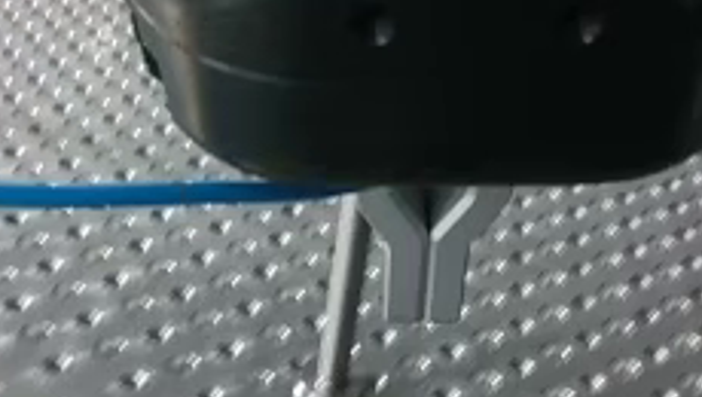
distance from camera to the point at (212, 331):
25.7 cm
the thin upright post at pixel (346, 294) distance to camera:
22.2 cm
camera range to the point at (160, 108):
37.5 cm
depth reading for the point at (264, 325):
26.3 cm
camera-to-point at (615, 291) distance:
30.5 cm
the point at (120, 245) depth value:
28.7 cm
